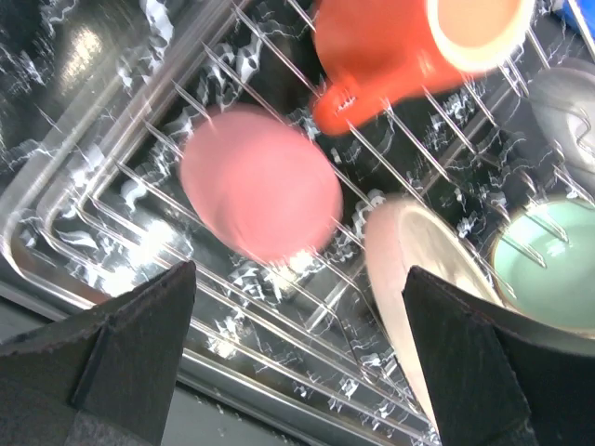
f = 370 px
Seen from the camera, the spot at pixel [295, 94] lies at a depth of 27.1cm.
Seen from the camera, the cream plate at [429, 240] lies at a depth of 25.3cm.
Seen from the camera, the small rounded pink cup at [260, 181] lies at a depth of 14.7cm.
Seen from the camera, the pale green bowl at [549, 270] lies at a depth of 33.4cm.
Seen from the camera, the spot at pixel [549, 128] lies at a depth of 29.1cm.
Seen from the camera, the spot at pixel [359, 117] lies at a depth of 19.7cm.
